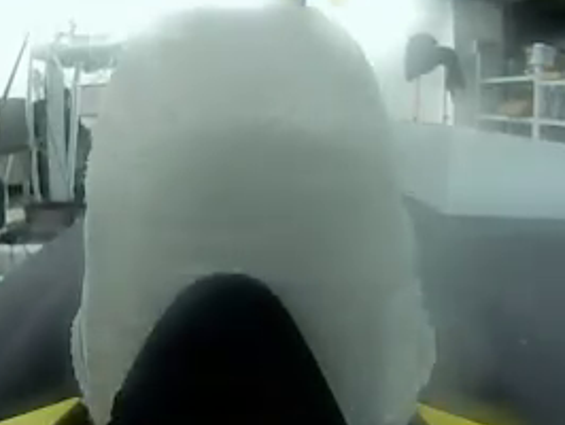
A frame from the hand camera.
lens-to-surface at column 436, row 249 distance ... 0.35 meters
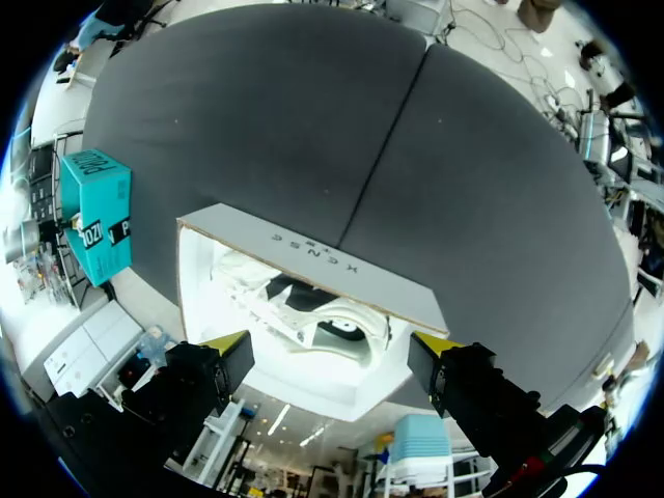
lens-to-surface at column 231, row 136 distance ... 0.28 meters
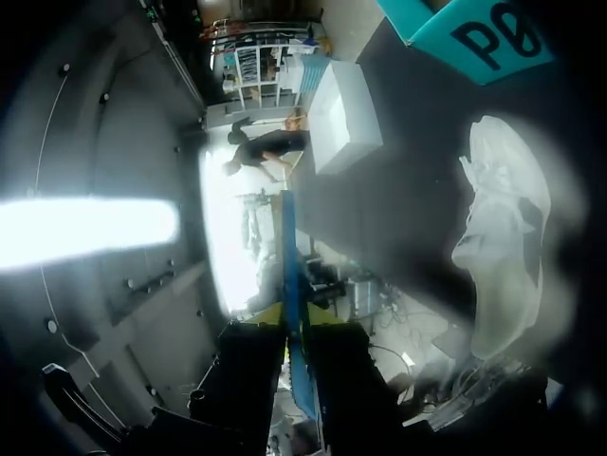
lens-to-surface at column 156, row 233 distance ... 2.96 meters
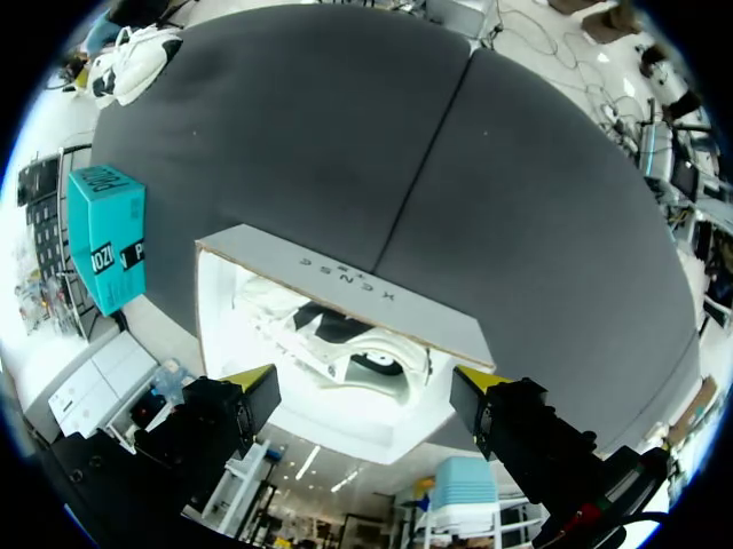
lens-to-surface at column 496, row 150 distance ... 0.23 meters
